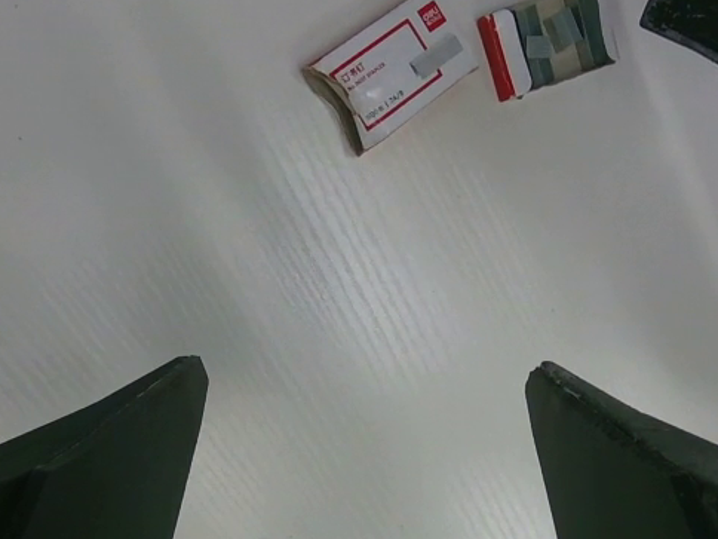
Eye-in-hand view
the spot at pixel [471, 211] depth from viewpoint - 268 millimetres.
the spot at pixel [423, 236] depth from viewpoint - 259 millimetres.
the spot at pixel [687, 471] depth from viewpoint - 78 millimetres.
